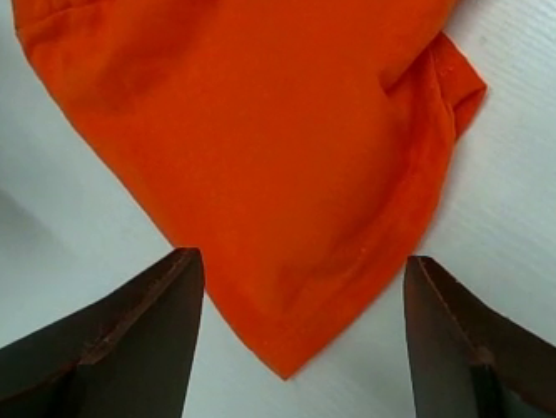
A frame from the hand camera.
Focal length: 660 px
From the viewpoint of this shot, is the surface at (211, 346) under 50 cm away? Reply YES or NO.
YES

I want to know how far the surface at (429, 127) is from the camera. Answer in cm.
approximately 24.4 cm

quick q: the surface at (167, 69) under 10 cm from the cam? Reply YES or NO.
NO

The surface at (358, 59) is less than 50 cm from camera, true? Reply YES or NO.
YES

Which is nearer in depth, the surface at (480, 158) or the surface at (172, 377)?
the surface at (172, 377)

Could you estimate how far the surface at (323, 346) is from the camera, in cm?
approximately 27.2 cm

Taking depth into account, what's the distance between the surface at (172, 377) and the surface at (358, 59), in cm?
approximately 15.5 cm

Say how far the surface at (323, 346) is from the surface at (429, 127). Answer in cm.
approximately 10.0 cm

